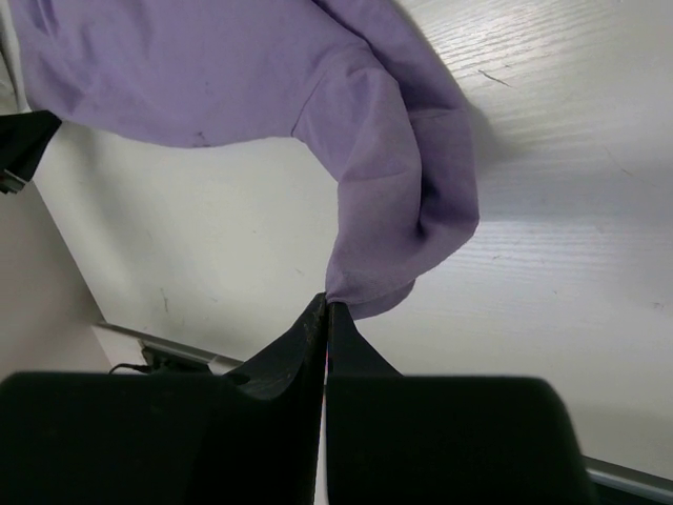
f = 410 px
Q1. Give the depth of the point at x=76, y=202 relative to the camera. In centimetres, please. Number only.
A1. 59.2

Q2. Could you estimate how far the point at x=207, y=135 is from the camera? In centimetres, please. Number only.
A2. 34.4

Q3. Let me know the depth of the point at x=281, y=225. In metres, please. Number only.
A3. 0.348

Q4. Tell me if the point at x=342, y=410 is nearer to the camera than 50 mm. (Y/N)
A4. Y

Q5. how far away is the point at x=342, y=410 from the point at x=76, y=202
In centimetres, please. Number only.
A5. 68.8

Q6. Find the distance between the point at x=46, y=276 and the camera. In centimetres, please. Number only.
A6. 72.1

